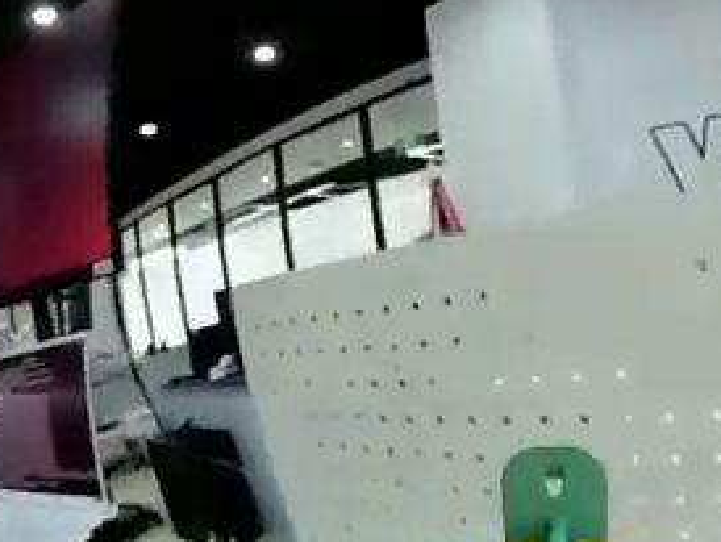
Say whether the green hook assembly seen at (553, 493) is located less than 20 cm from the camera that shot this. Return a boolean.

true

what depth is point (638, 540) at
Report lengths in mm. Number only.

270

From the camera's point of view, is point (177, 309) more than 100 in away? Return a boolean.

true

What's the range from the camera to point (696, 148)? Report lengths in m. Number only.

2.219

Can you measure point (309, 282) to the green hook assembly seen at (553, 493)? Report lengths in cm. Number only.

32.5

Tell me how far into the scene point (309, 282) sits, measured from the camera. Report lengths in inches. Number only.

16.9

